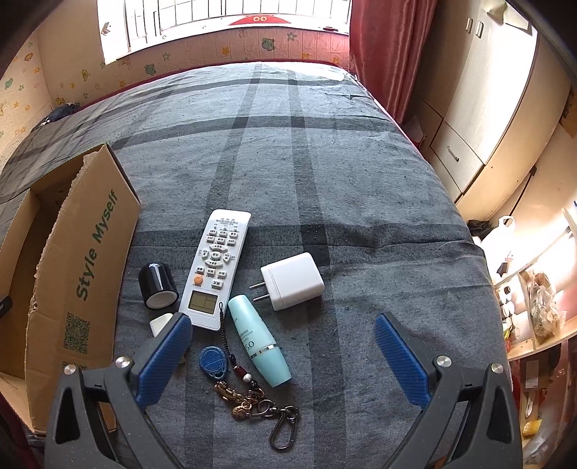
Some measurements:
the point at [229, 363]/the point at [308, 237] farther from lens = the point at [308, 237]
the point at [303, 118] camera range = 40.8 cm
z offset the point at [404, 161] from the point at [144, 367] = 25.9 cm
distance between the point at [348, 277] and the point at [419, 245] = 10.7 cm
